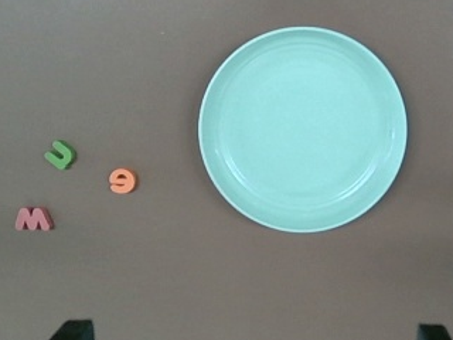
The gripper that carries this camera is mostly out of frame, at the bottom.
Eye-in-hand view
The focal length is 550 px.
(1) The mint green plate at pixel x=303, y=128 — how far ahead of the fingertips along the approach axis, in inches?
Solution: Around 15.1 in to go.
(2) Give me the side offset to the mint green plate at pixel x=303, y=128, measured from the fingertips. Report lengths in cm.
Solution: About 2.1 cm to the right, I think.
